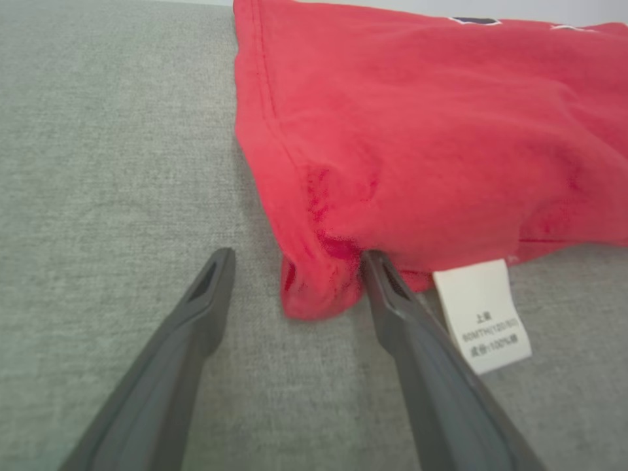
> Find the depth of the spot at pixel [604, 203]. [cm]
11.7 cm
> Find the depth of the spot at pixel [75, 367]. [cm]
7.7 cm
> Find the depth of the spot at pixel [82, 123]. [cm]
12.6 cm
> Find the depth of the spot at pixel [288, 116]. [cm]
14.1 cm
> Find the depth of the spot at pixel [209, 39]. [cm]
19.3 cm
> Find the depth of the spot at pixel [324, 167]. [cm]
11.0 cm
